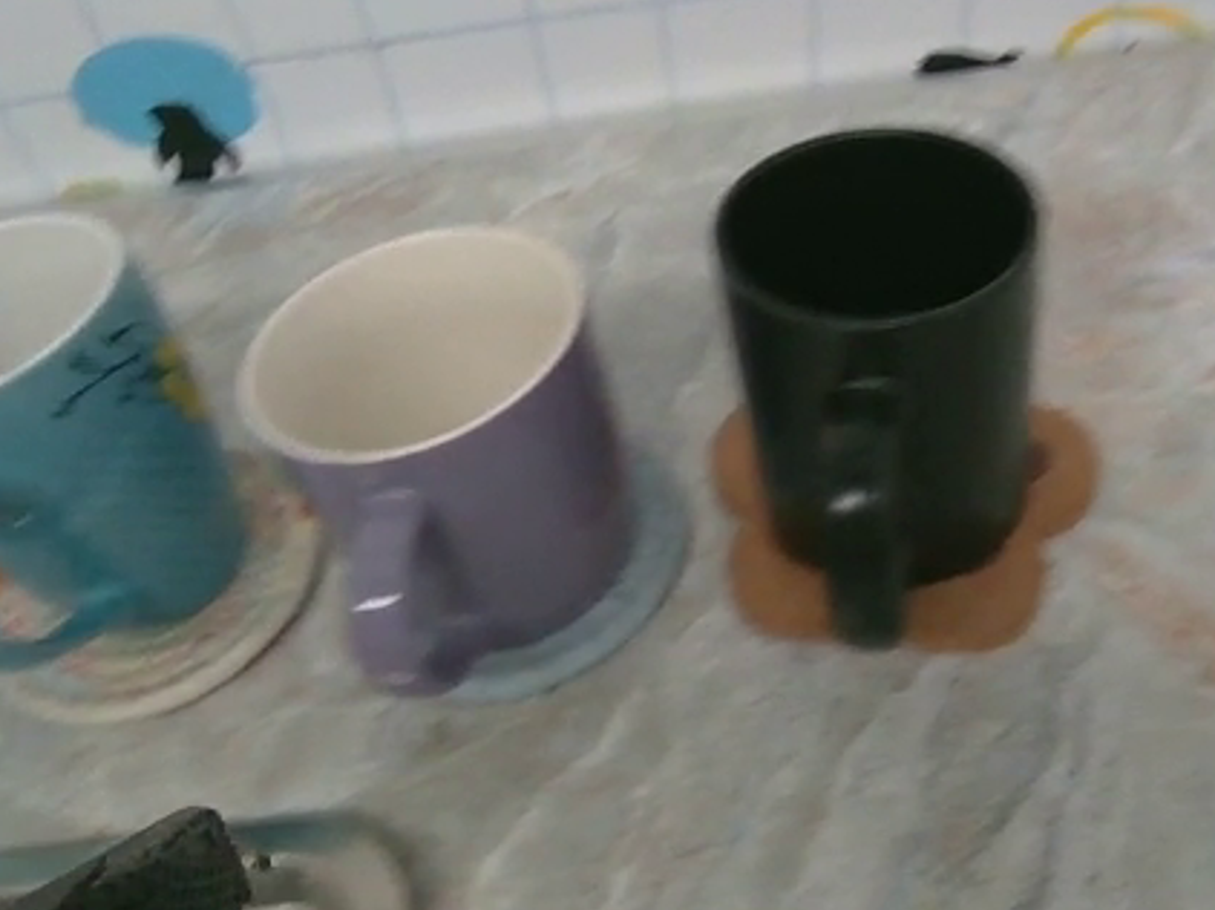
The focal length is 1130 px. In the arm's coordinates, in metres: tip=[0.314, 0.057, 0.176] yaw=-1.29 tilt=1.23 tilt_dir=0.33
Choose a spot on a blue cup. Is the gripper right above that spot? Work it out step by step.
Blue cup: pixel (4, 453)
Spot straight below the gripper: below the picture
Offset right in the picture ≈ -0.195 m
Offset up in the picture ≈ 0.143 m
Picture right, in the arm's axes = (cos(yaw), sin(yaw)) = (cos(-1.29), sin(-1.29)) = (0.277, -0.961)
Picture up, in the arm's axes = (-sin(yaw), cos(yaw)) = (0.961, 0.277)
Move = offset right · picture right + offset up · picture up = -0.195 · (0.277, -0.961) + 0.143 · (0.961, 0.277) = (0.083, 0.227) m
Target = tip + move = (0.314, 0.057) + (0.083, 0.227) = (0.397, 0.284) m
Length of the move = √(0.083² + 0.227²) = 0.242 m
Lined up (within 0.02 m)? 0.242 ≥ 0.02, so no
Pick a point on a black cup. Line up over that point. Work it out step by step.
Black cup: pixel (882, 352)
Spot straight below the gripper: below the picture
Offset right in the picture ≈ 0.014 m
Offset up in the picture ≈ 0.148 m
Picture right, in the arm's axes = (cos(yaw), sin(yaw)) = (cos(-1.29), sin(-1.29)) = (0.277, -0.961)
Picture up, in the arm's axes = (-sin(yaw), cos(yaw)) = (0.961, 0.277)
Move = offset right · picture right + offset up · picture up = 0.014 · (0.277, -0.961) + 0.148 · (0.961, 0.277) = (0.146, 0.028) m
Target = tip + move = (0.314, 0.057) + (0.146, 0.028) = (0.460, 0.085) m
Length of the move = √(0.146² + 0.028²) = 0.149 m
Already lined up (within 0.02 m)? 0.149 ≥ 0.02, so no
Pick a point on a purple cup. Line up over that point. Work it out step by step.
Purple cup: pixel (450, 453)
Spot straight below the gripper: below the picture
Offset right in the picture ≈ -0.084 m
Offset up in the picture ≈ 0.135 m
Picture right, in the arm's axes = (cos(yaw), sin(yaw)) = (cos(-1.29), sin(-1.29)) = (0.277, -0.961)
Picture up, in the arm's axes = (-sin(yaw), cos(yaw)) = (0.961, 0.277)
Move = offset right · picture right + offset up · picture up = -0.084 · (0.277, -0.961) + 0.135 · (0.961, 0.277) = (0.106, 0.118) m
Target = tip + move = (0.314, 0.057) + (0.106, 0.118) = (0.420, 0.175) m
Length of the move = √(0.106² + 0.118²) = 0.159 m
Already lined up (within 0.02 m)? 0.159 ≥ 0.02, so no
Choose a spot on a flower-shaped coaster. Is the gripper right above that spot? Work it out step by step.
Flower-shaped coaster: pixel (997, 583)
Spot straight below the gripper: below the picture
Offset right in the picture ≈ 0.039 m
Offset up in the picture ≈ 0.151 m
Picture right, in the arm's axes = (cos(yaw), sin(yaw)) = (cos(-1.29), sin(-1.29)) = (0.277, -0.961)
Picture up, in the arm's axes = (-sin(yaw), cos(yaw)) = (0.961, 0.277)
Move = offset right · picture right + offset up · picture up = 0.039 · (0.277, -0.961) + 0.151 · (0.961, 0.277) = (0.156, 0.004) m
Target = tip + move = (0.314, 0.057) + (0.156, 0.004) = (0.470, 0.061) m
Length of the move = √(0.156² + 0.004²) = 0.156 m
Lined up (within 0.02 m)? 0.156 ≥ 0.02, so no
